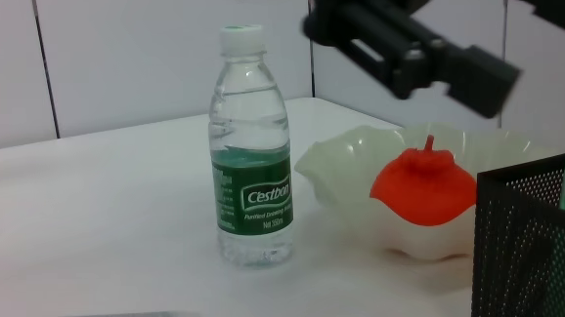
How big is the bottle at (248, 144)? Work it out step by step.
True size ≈ 17.7 cm
Edges: (243, 26), (255, 266)
Size in pixels = sqrt((255 - 243)^2 + (266 - 26)^2) = 240 px
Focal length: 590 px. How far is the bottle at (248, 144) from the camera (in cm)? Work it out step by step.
Distance from the camera = focal length * true size / size in pixels = 590 * 17.7 / 240 = 43.5 cm
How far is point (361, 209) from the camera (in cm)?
41.7
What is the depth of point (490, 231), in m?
0.304
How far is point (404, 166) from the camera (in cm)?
46.0
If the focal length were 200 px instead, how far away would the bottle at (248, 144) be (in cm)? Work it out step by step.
Distance from the camera = focal length * true size / size in pixels = 200 * 17.7 / 240 = 14.8 cm
